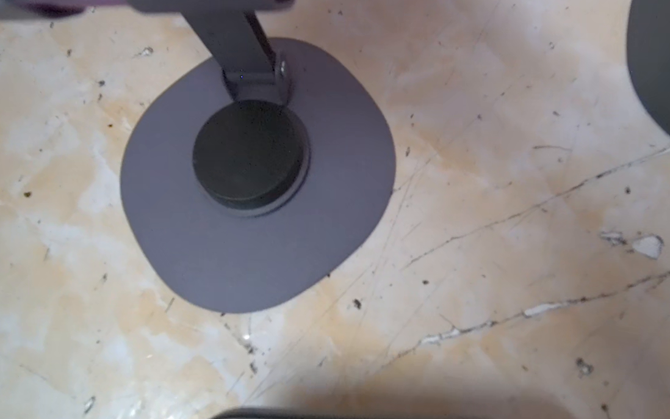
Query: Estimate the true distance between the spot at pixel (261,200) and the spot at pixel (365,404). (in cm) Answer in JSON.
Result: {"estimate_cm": 6.0}
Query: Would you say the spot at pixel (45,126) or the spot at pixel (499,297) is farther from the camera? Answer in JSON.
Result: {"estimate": "spot at pixel (45,126)"}
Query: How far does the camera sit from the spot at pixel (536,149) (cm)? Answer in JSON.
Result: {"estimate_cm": 11.9}
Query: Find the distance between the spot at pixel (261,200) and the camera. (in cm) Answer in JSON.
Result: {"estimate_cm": 12.1}
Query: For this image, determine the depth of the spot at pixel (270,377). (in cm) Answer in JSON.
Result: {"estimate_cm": 10.8}
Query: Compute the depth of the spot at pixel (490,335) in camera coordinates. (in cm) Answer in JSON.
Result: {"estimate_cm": 10.3}
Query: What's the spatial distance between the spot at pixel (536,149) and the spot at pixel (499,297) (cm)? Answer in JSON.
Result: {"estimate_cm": 4.3}
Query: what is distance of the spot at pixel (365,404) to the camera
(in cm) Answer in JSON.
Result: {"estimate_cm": 10.2}
